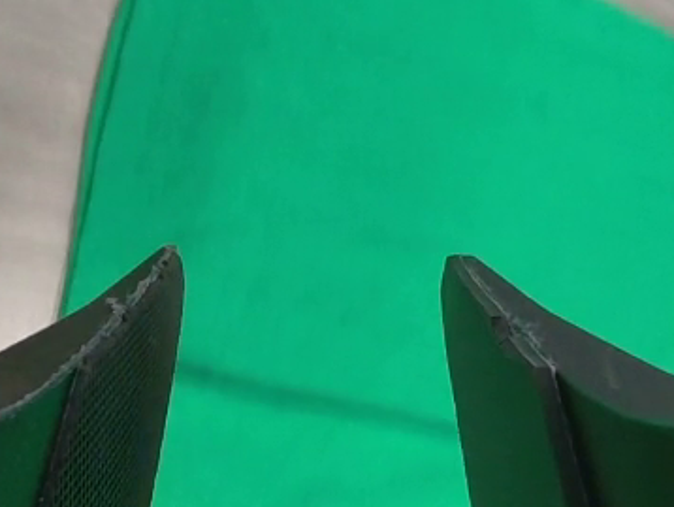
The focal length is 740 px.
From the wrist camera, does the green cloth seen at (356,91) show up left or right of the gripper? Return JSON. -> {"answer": "right"}
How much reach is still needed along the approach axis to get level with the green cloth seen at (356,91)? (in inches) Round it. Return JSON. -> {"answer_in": 5}
